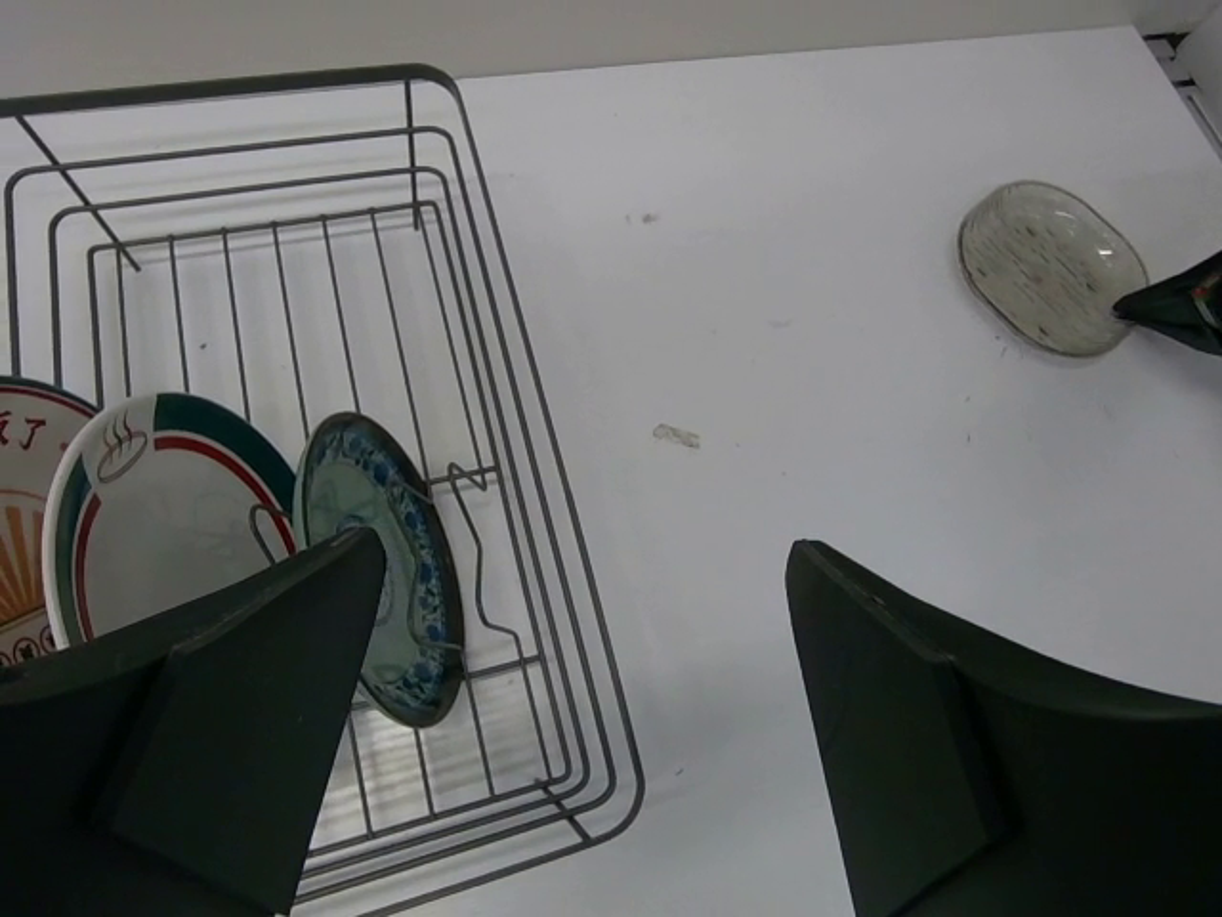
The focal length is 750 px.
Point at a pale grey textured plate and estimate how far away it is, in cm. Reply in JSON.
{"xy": [1041, 256], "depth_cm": 56.9}
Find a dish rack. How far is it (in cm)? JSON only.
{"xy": [273, 247], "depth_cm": 48.0}
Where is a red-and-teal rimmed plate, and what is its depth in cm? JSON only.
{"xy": [159, 486], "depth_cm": 31.1}
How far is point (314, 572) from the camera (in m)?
0.119
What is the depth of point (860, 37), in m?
0.617
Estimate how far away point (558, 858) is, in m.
0.385
